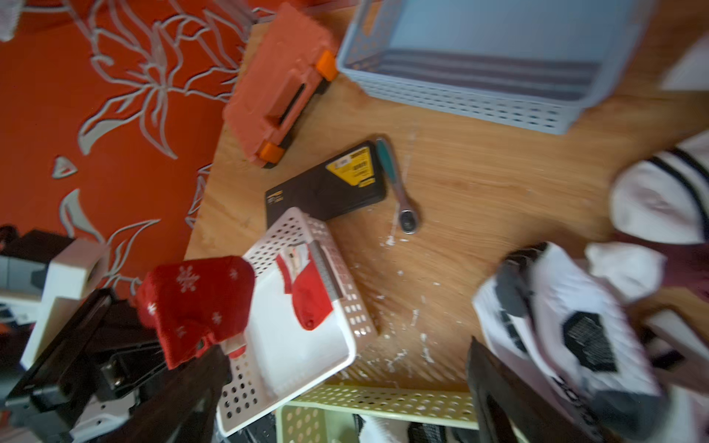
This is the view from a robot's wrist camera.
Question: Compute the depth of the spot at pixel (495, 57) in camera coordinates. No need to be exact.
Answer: around 32 centimeters

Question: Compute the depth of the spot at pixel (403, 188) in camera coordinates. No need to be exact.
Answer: around 37 centimeters

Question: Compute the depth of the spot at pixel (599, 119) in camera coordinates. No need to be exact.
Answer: around 26 centimeters

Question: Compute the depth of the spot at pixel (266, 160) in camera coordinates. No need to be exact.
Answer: around 50 centimeters

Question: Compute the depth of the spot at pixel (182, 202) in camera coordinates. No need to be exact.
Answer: around 70 centimeters

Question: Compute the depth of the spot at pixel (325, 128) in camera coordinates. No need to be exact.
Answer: around 47 centimeters

